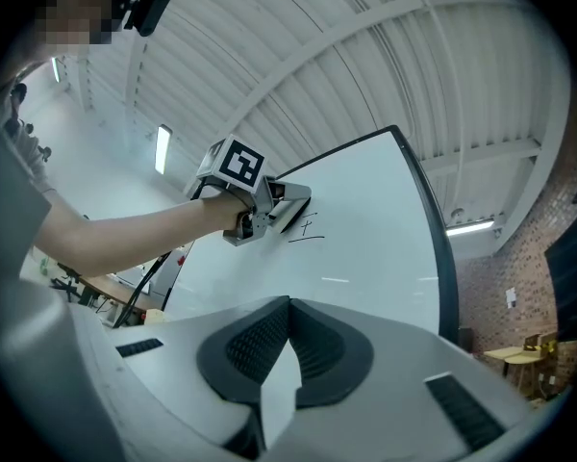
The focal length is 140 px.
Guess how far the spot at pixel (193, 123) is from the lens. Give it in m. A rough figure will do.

1.5m.

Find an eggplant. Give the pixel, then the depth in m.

I can't spot any eggplant.

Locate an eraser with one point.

(289, 205)

